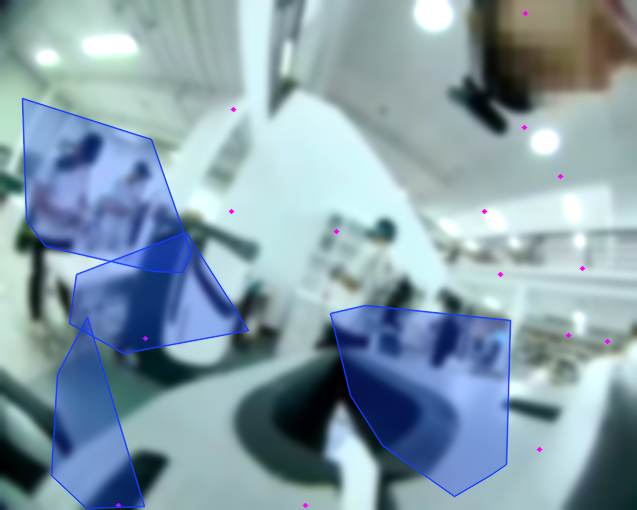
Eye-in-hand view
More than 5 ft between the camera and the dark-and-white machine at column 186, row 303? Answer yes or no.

No

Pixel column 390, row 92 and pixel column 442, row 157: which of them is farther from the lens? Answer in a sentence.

Pixel column 442, row 157 is deeper.

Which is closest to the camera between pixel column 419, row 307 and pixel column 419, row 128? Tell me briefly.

pixel column 419, row 307

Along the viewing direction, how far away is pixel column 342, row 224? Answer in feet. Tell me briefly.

7.5 ft from the camera.

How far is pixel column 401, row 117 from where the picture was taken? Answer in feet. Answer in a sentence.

I'd estimate 13.3 ft.

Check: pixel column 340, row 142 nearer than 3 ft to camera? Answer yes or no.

No

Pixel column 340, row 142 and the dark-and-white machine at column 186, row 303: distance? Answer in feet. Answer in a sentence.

The distance is about 9.0 ft.

